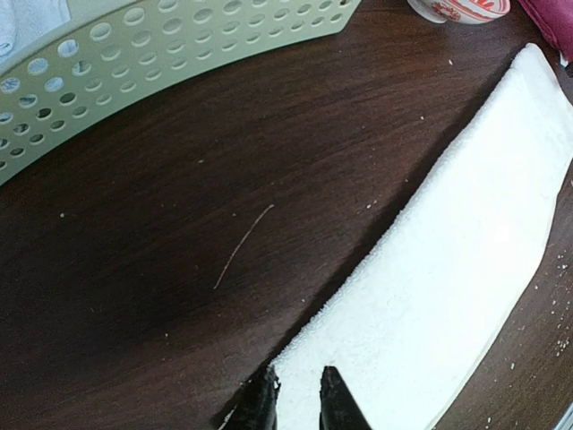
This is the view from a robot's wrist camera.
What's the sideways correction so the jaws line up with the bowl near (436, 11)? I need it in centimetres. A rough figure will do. 11 cm to the right
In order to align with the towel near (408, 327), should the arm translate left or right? Right
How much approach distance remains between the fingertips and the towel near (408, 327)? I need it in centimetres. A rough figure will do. 7 cm
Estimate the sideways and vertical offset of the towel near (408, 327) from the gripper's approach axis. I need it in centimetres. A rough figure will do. 7 cm to the right, 4 cm down
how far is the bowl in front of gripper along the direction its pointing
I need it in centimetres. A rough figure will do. 18 cm
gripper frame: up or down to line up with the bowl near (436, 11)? Up
